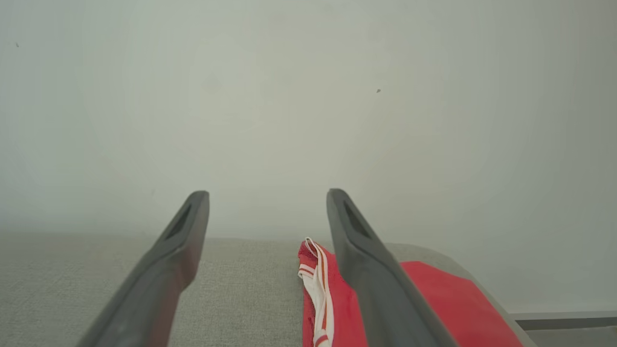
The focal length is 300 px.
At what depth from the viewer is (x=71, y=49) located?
16.28 inches

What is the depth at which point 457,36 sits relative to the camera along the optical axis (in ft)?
1.591

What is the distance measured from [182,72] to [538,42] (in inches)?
22.37

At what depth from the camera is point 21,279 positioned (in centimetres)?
26.4

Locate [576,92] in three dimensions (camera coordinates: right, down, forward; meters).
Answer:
(0.456, -0.138, 0.532)

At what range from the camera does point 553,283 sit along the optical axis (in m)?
0.669

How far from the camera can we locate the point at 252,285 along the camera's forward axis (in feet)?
1.030

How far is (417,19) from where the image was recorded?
0.471 m

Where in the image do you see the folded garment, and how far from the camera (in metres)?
(458, 318), 0.274 metres

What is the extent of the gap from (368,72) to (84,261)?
0.477 meters

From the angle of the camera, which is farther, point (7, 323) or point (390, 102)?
point (390, 102)

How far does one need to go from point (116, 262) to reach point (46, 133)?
0.989ft

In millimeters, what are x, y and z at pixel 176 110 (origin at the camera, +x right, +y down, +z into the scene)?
(-215, -104, 463)

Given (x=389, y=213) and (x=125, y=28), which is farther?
(x=389, y=213)

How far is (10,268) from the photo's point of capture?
0.276 metres

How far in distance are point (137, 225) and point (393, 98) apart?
0.511 m

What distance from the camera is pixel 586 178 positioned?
58.5 centimetres

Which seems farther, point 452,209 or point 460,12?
point 452,209
